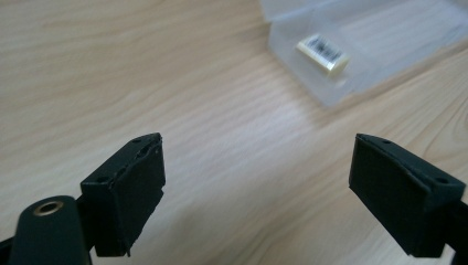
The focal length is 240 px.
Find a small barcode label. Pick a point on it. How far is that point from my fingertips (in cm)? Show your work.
Where the fingertips would meet: pixel (254, 148), depth ≈ 11.4 cm
Small barcode label: pixel (322, 52), depth ≈ 16.9 cm
Ahead = object depth - fingertip depth = 16.9 - 11.4 = 5.5 cm
Right of the fingertips ≈ 5.3 cm
Down from the fingertips ≈ -6.4 cm
Distance = sqrt(ahead^2 + right^2 + down^2) = sqrt(5.5^2 + 5.3^2 + (-6.4)^2) = 10.0 cm
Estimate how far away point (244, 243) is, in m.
0.115
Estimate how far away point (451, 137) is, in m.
0.154
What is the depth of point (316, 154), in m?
0.142
